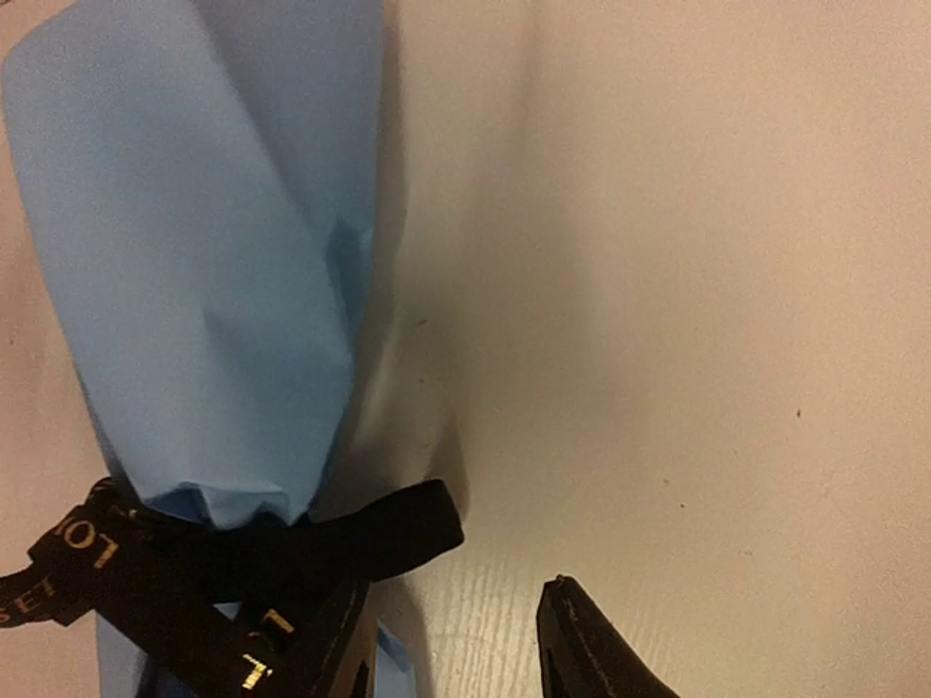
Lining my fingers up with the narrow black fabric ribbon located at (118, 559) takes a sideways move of 9.6 centimetres to the left.
